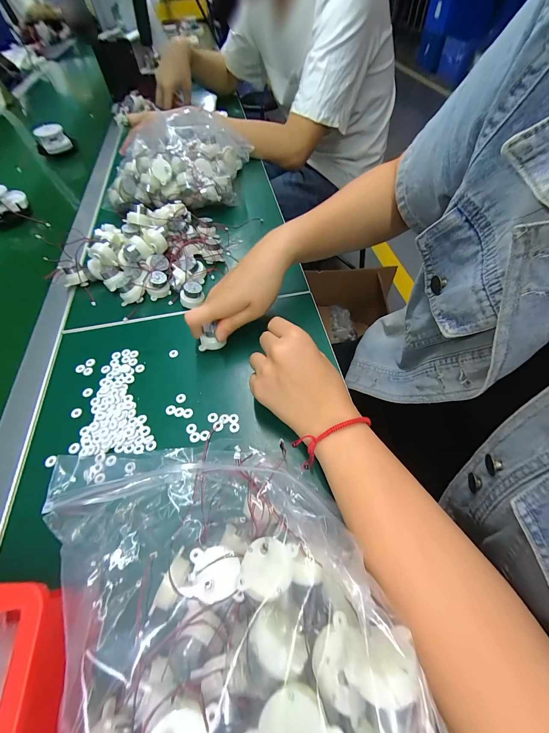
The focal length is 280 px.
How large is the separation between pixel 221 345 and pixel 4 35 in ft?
8.851

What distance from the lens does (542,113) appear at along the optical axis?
16.9cm

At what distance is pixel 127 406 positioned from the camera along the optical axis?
311 millimetres

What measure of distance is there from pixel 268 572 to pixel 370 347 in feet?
1.036

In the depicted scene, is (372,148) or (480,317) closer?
(480,317)

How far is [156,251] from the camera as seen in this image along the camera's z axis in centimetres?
39.9

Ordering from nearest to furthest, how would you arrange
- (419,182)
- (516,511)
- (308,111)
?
(516,511) → (419,182) → (308,111)

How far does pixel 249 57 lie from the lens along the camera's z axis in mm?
785

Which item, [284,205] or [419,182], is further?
[284,205]

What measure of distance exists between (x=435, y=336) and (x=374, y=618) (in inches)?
9.00

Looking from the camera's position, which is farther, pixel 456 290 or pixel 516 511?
pixel 456 290

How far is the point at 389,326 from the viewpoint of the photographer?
1.262 feet

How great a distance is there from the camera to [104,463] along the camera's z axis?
281mm

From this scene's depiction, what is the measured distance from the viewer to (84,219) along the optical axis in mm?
543

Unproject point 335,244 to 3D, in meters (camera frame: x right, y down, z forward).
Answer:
(0.078, -0.157, 0.361)

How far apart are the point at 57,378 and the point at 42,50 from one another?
83.90 inches

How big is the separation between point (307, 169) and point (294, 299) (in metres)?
0.622

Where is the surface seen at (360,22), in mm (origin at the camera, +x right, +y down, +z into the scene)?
(161, -644, 524)

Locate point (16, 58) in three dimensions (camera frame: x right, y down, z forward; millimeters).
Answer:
(-1023, -1219, 1106)

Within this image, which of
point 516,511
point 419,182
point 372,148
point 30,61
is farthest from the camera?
point 30,61

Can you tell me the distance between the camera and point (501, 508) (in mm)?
208

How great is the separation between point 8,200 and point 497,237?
2.506 ft

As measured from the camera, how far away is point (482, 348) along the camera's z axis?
0.229 m
